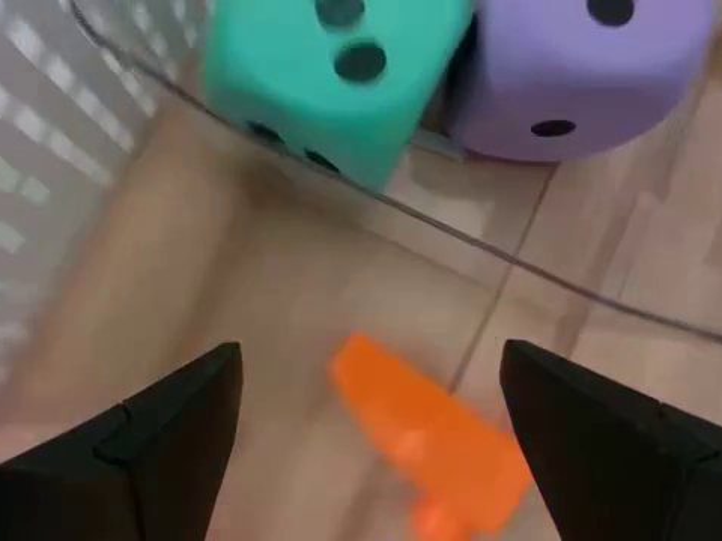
Does the purple die at (581, 68) lie within pixel columns 0 to width / 2?
No.
To switch this shot from landscape to portrait, suppose you rotate it a quarter turn to the right, clockwise. Would the purple die at (581, 68) then sit below or above the orange block at (424, 436)?
Below.
